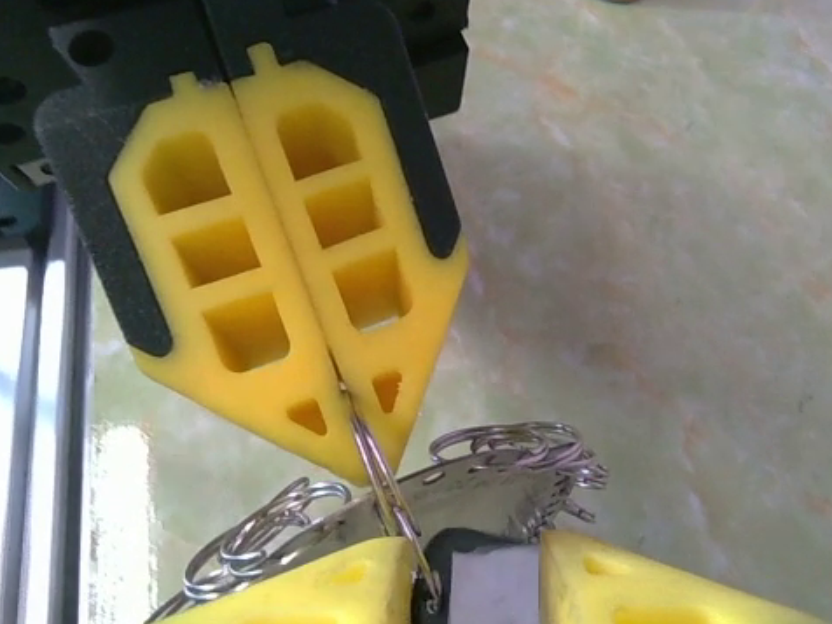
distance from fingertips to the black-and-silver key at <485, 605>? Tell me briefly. From the fingertips, the distance to the black-and-silver key at <485, 605> comes to 0.6 centimetres.
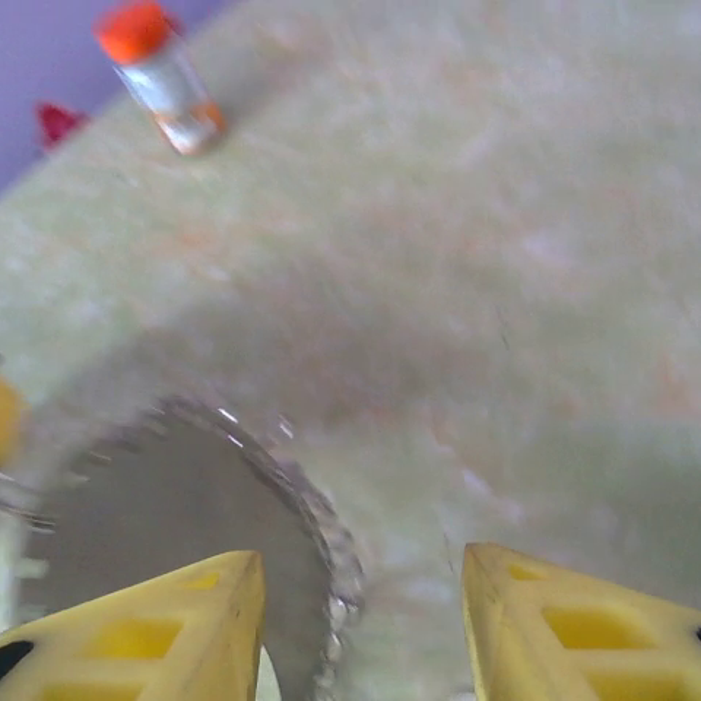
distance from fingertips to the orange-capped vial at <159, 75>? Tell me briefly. From the fingertips, the distance to the orange-capped vial at <159, 75> comes to 44.2 centimetres.
